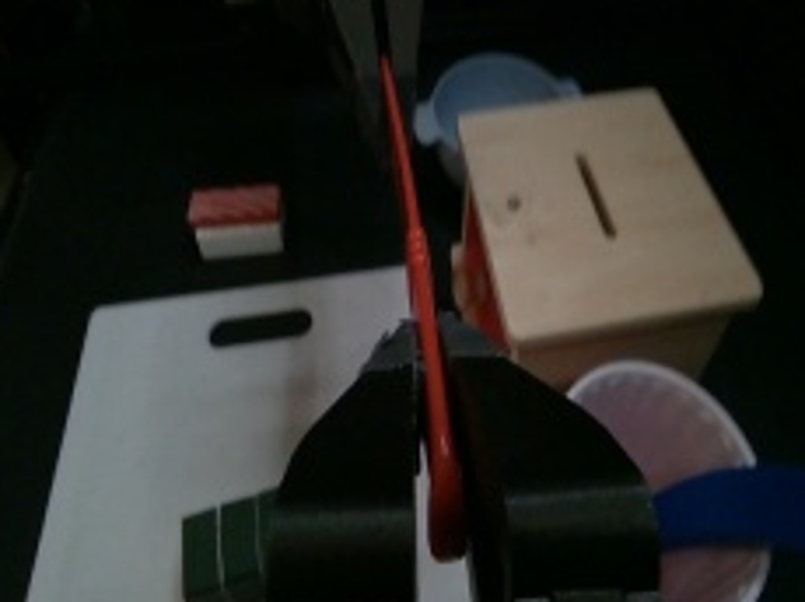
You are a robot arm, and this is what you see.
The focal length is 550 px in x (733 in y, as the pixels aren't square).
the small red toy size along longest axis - 0.069 meters
